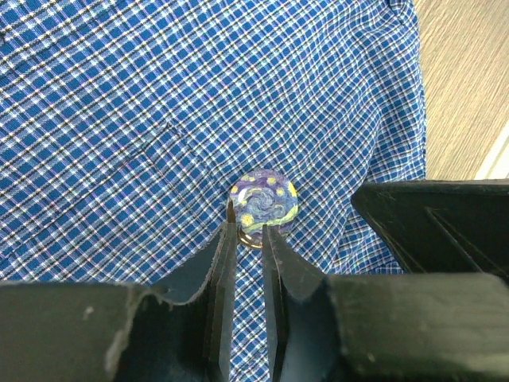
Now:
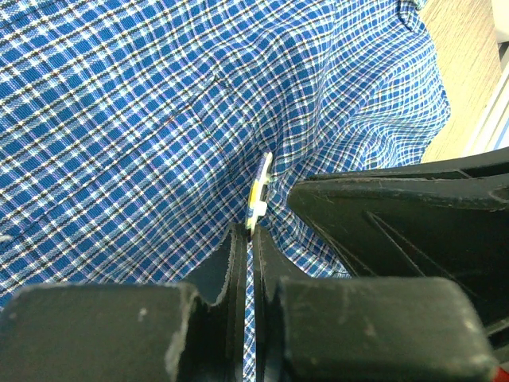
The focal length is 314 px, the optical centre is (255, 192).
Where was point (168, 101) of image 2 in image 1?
[122, 148]
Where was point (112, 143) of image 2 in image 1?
[70, 189]
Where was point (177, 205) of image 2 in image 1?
[132, 240]
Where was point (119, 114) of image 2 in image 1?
[76, 163]
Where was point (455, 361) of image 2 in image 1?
on the gripper
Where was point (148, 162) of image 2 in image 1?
[101, 205]
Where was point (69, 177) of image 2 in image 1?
[32, 219]
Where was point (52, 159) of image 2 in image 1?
[18, 205]
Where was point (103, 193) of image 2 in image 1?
[61, 232]
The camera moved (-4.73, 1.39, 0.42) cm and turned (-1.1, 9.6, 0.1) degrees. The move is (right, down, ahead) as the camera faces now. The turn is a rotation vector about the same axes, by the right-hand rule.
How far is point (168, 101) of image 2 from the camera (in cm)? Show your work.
In image 1: (122, 148)
Lens distortion: small
Without the rotation = (122, 148) rotated by (1.1, -9.6, -0.1) degrees = (54, 138)
Parallax in x = 54 - 168 = -114 px
Pixels from centre = 54 - 255 = -201 px
Depth = (focal length * move right - pixels from centre * move ahead) / parallax = (314 * (-4.73) - (-201) * 0.42) / (-114) = (-1485.22 - (-84.42)) / (-114) = -1400.8 / (-114) = 12.3 cm
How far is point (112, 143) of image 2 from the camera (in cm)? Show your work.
In image 1: (70, 189)
Lens distortion: small
Without the rotation = (70, 189) rotated by (1.1, -9.6, -0.1) degrees = (-10, 183)
Parallax in x = -10 - 112 = -122 px
Pixels from centre = -10 - 255 = -265 px
Depth = (focal length * move right - pixels from centre * move ahead) / parallax = (314 * (-4.73) - (-265) * 0.42) / (-122) = (-1485.22 - (-111.3)) / (-122) = -1373.92 / (-122) = 11.3 cm
